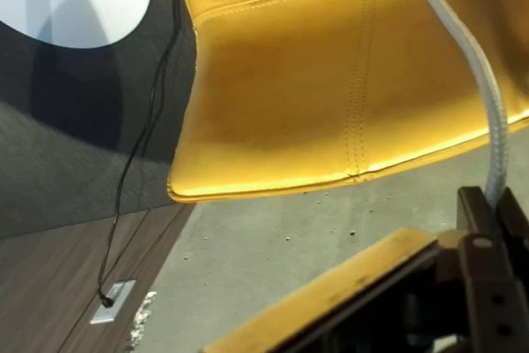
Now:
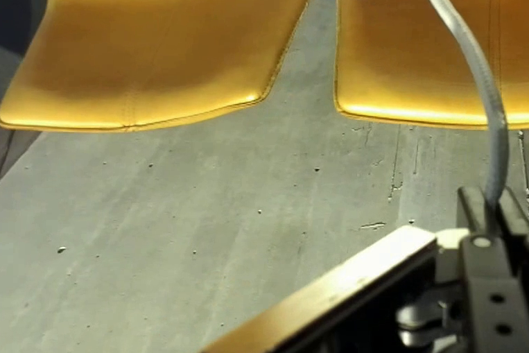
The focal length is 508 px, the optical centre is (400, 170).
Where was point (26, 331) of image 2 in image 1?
out of view
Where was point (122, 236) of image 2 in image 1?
hidden
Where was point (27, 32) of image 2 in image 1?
[119, 125]
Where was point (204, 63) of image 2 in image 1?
[449, 73]
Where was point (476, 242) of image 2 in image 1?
on the gripper
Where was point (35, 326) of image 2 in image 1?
out of view
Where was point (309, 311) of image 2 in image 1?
on the gripper
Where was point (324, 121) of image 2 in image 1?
out of view
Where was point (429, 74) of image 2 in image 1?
out of view
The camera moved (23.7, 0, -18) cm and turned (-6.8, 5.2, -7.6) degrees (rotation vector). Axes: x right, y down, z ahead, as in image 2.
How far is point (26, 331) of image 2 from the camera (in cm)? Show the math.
In image 1: out of view, so can't triangulate
Depth by eye ≈ 52.2 cm
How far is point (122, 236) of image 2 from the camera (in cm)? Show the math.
In image 1: hidden, so can't triangulate
Depth by eye ≈ 60.0 cm
